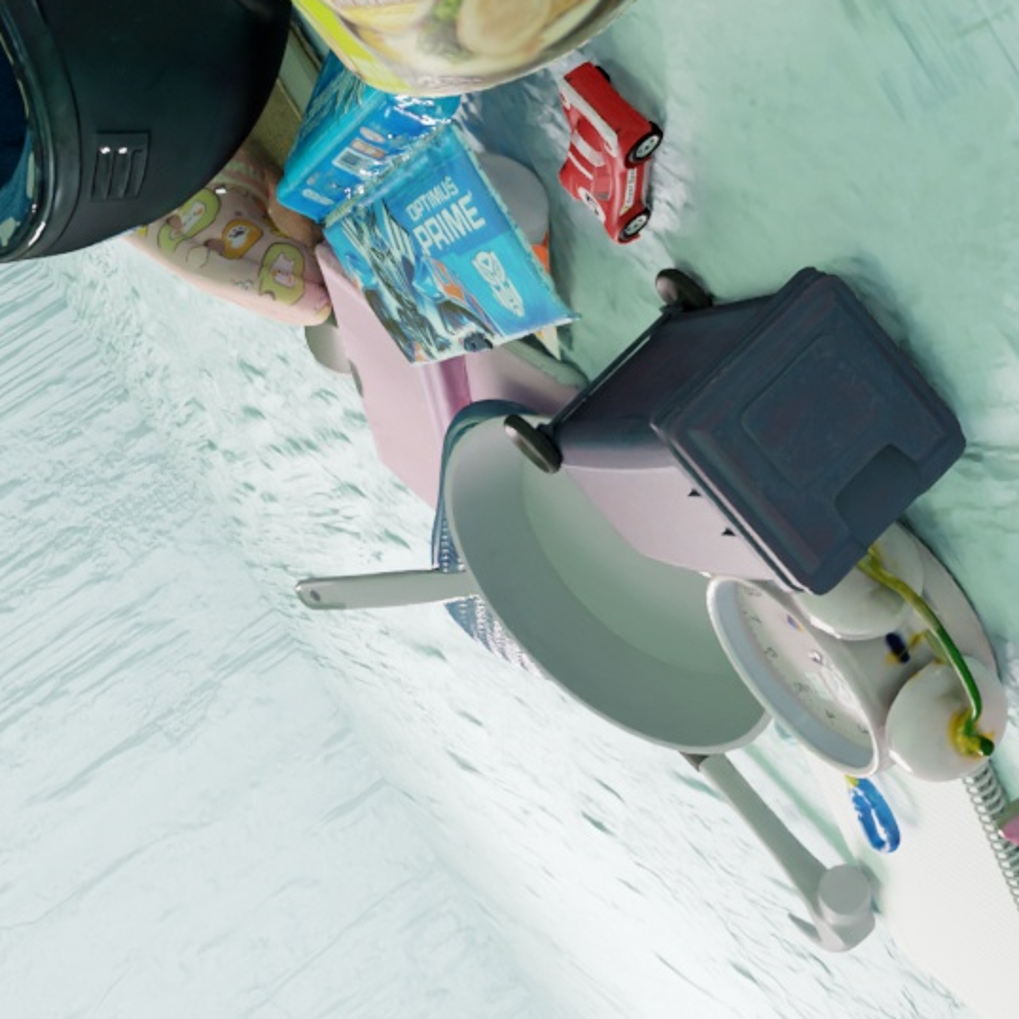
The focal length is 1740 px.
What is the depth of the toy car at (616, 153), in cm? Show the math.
Endpoints: (606, 71), (606, 233)
Actual span ≈ 6.2 cm
Apparent span = 233 - 71 = 162 px
Distance = focal length · actual span / apparent span = 1740 · 6.2 / 162 = 66.6 cm
